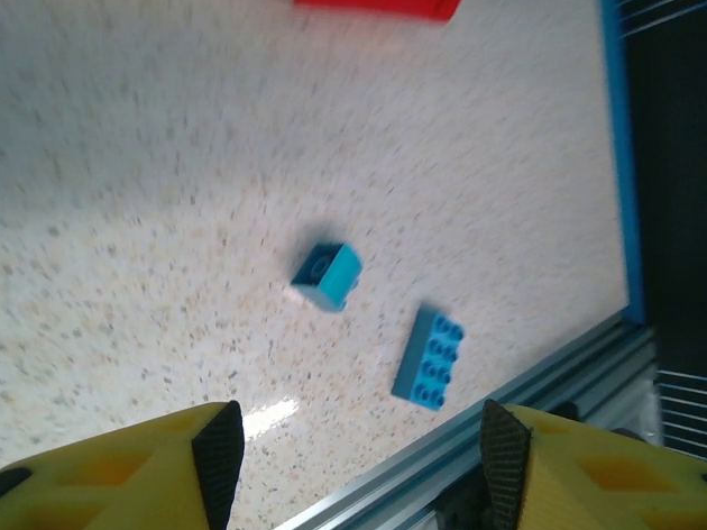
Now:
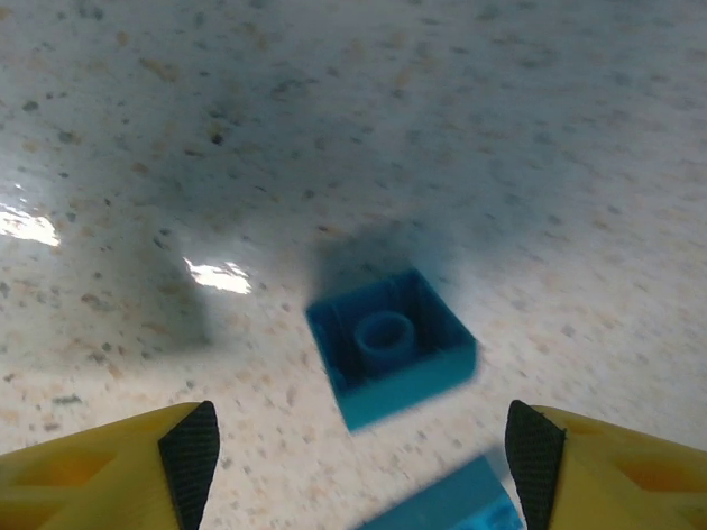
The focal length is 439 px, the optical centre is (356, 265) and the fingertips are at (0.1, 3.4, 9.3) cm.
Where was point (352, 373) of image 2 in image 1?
[311, 283]
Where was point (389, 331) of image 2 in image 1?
[321, 265]
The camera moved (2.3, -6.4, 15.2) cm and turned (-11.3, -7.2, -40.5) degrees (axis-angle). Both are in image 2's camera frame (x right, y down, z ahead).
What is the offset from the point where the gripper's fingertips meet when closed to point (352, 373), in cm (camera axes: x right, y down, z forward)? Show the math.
In image 1: (311, 283)
Lens distortion: small
Without the rotation = (311, 283) rotated by (11.3, 7.2, 40.5) degrees = (391, 188)
Disparity in y = 188 - 373 = -185 px
Pixels from centre = 188 - 265 = -77 px
Depth = (focal length * move down - pixels from centre * move ahead) / disparity = (439 * (-6.4) - (-77) * 15.2) / (-185) = (-2809.6 - (-1170.4)) / (-185) = -1639.2 / (-185) = 8.9 cm
Right of the camera = (x - centre x) * depth / focal length = (352 - 356) * 8.9 / 439 = -0.1 cm
Down from the camera = (y - centre y) * depth / focal length = (373 - 265) * 8.9 / 439 = 2.2 cm
From the fingertips = (right, down, depth) - fingertips = (-0.1, 2.2, 8.9) - (0.1, 3.4, 9.3) = (-0.2, -1.2, -0.4) cm
Between the fingers? maybe
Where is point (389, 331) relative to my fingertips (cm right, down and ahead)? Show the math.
In image 1: (321, 265)
Lens distortion: small
Without the rotation = (321, 265) rotated by (11.3, 7.2, 40.5) degrees = (410, 180)
Disparity in y = 180 - 331 = -151 px
Pixels from centre = 180 - 265 = -85 px
Depth = (focal length * move down - pixels from centre * move ahead) / disparity = (439 * (-6.4) - (-85) * 15.2) / (-151) = (-2809.6 - (-1292)) / (-151) = -1517.6 / (-151) = 10.1 cm
Right of the camera = (x - centre x) * depth / focal length = (389 - 356) * 10.1 / 439 = 0.8 cm
Down from the camera = (y - centre y) * depth / focal length = (331 - 265) * 10.1 / 439 = 1.5 cm
From the fingertips = (right, down, depth) - fingertips = (0.8, 1.5, 10.1) - (0.1, 3.4, 9.3) = (0.7, -1.9, 0.8) cm
Between the fingers? no
